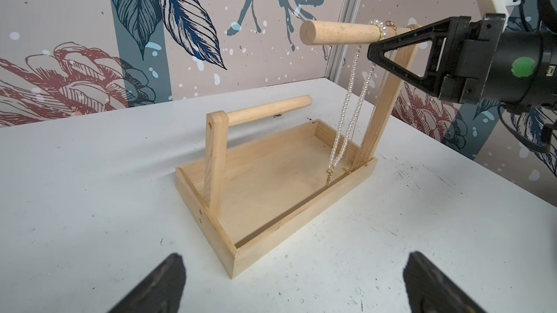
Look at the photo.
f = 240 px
How far apart are the jaw tips and the wooden rod at 248,115, in cm?
around 18.0 centimetres
is the gripper right of the pale natural-wood jewelry display stand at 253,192
yes
What depth would a depth sensor at the camera report for the pale natural-wood jewelry display stand, in cm?
around 36.5 centimetres
